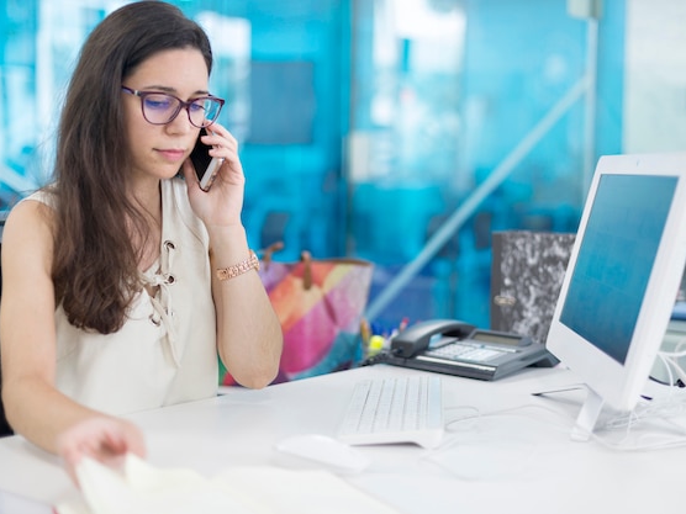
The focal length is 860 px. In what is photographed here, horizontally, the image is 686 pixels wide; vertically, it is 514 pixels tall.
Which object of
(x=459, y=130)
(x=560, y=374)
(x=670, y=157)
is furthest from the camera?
(x=459, y=130)

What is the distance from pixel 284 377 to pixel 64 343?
4.34 feet

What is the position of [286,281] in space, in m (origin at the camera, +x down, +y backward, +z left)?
(0.08, -2.73, 0.18)

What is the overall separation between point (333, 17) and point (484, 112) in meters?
0.90

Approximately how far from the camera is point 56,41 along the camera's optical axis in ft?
10.1

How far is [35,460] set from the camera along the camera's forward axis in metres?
1.14

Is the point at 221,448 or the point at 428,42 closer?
the point at 221,448

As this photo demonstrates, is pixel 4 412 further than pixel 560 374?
No

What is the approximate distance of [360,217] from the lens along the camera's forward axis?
4.02 m

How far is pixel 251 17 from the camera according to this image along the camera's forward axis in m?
3.66

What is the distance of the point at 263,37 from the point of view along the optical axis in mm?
3699

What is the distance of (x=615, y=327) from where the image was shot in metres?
1.20

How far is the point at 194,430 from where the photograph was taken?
4.21ft

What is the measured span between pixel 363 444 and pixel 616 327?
39 centimetres

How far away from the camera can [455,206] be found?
363cm

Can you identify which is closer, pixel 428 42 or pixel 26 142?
pixel 26 142

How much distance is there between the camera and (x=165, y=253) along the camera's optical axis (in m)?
1.58

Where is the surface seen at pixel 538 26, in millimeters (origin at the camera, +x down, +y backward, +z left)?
(-874, -3283, -741)

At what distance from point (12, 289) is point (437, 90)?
2646 millimetres

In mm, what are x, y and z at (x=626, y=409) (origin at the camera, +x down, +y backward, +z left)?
(196, -1109, -362)

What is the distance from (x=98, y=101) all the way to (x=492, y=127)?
2256mm

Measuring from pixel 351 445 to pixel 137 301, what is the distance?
1.63 feet

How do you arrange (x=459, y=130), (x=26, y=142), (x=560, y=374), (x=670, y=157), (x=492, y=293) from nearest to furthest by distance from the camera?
(x=670, y=157), (x=560, y=374), (x=492, y=293), (x=26, y=142), (x=459, y=130)
